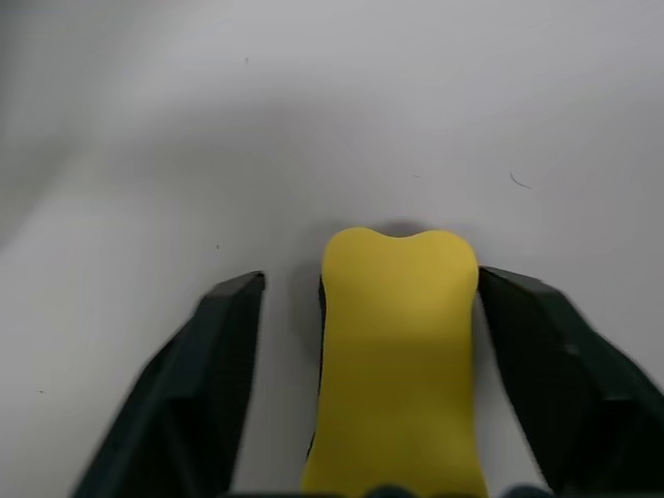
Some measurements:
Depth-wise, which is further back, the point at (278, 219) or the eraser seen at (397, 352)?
The point at (278, 219) is deeper.
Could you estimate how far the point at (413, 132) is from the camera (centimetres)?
Depth: 11.6 cm.
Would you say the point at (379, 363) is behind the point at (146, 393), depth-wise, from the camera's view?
Yes
